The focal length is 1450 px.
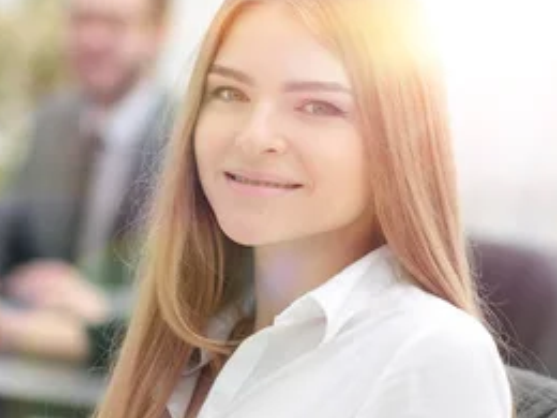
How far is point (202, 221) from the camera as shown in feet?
3.96

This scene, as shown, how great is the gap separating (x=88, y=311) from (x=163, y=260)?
57.1 inches

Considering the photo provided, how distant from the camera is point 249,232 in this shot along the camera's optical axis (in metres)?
1.09

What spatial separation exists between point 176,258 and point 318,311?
6.1 inches

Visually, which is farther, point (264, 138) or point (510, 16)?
point (510, 16)

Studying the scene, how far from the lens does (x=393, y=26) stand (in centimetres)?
104

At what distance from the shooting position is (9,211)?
334 cm

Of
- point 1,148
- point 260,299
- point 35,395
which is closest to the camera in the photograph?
point 260,299

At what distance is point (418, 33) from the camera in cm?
105

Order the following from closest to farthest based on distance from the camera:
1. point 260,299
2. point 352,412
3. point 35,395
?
point 352,412, point 260,299, point 35,395

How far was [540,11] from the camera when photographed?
5596 millimetres

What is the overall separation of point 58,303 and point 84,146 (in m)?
0.83

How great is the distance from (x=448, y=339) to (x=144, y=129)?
8.04 ft

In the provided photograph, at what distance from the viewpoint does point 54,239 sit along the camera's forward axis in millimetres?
3266

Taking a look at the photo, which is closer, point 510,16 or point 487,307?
point 487,307

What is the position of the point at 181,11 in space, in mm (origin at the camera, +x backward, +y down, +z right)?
(-6946, -938, -465)

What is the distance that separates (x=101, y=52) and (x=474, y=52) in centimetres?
222

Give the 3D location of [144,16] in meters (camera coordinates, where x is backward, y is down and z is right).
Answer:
(-3.75, -0.50, -0.34)

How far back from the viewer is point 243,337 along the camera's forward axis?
4.06 ft

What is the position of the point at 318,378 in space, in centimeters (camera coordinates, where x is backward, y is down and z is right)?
(-104, 12, 3)

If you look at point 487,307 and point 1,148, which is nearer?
point 487,307

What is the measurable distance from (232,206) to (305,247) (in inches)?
3.4

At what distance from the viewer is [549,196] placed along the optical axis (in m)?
5.75
